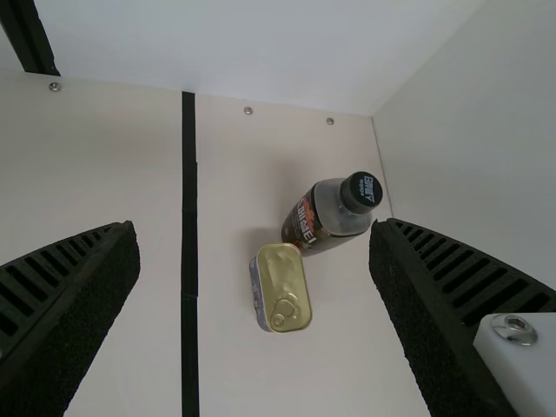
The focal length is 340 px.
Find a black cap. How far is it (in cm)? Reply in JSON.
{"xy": [361, 188], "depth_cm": 32.7}
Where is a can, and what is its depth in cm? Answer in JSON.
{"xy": [281, 294], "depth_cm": 38.6}
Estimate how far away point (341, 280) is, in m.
0.470
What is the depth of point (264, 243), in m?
0.452
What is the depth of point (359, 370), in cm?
43.2
